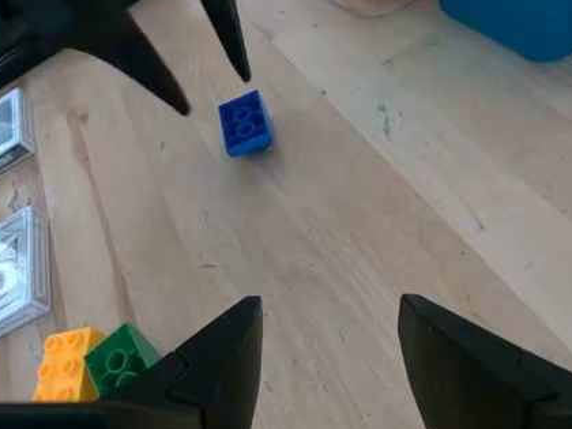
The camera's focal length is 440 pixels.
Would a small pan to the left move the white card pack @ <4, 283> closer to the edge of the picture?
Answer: No.
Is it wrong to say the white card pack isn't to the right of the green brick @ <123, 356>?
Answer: No.
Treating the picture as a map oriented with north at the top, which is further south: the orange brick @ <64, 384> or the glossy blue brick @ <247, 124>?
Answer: The orange brick.
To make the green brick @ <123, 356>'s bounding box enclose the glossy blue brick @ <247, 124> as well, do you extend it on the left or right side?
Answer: Right.
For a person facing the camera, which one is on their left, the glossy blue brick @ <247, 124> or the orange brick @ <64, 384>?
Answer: The glossy blue brick.
